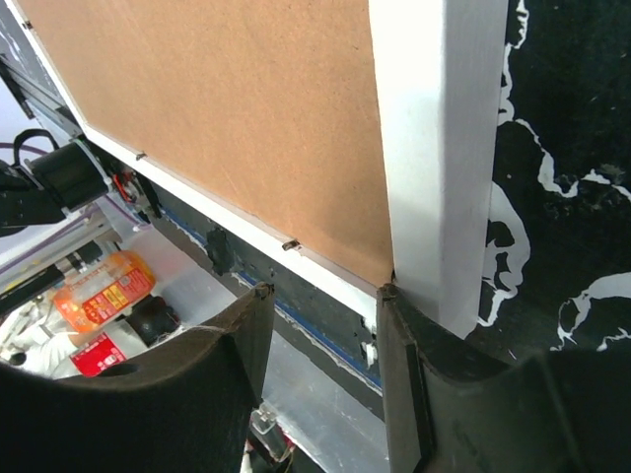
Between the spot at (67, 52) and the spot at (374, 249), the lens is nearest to the spot at (374, 249).
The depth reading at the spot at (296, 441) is 74.7 cm.
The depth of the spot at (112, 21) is 19.8 cm.
